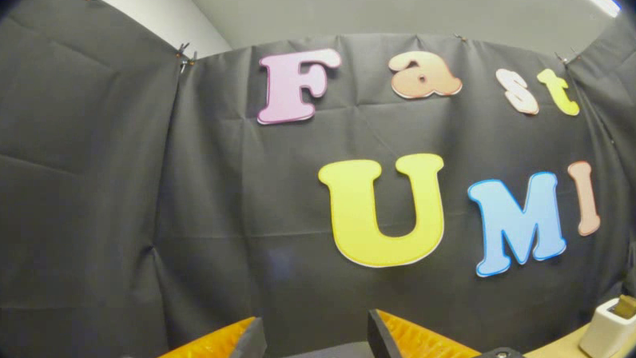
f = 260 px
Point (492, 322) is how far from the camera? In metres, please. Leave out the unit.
0.535
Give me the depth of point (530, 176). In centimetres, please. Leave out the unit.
65.7
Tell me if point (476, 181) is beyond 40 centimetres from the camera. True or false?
true
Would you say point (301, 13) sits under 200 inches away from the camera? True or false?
true
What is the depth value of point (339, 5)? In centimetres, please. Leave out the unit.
226.9
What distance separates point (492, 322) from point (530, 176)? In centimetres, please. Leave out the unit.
56.6
